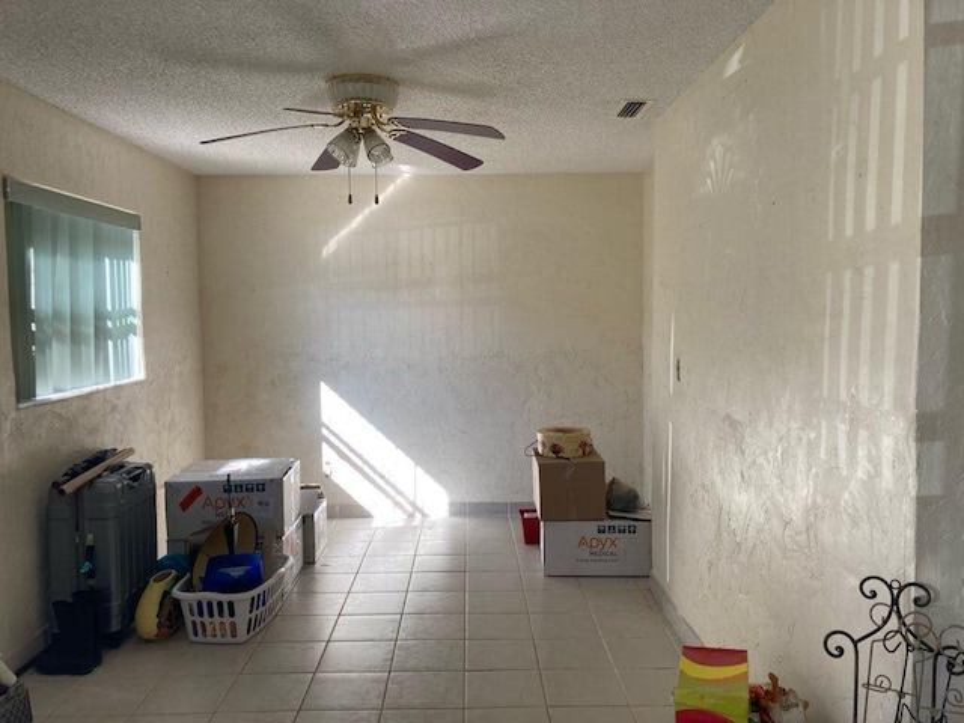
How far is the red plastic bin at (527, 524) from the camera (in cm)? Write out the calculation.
Edge pixels: (527, 508), (533, 545)
Actual span ≈ 24.2 cm
Span in the image = √((533 - 527)² + (545 - 508)²) = 37 px
Focal length ≈ 750 px
Depth = focal length · actual span / span in the image = 750 · 24.2 / 37 = 490.5 cm
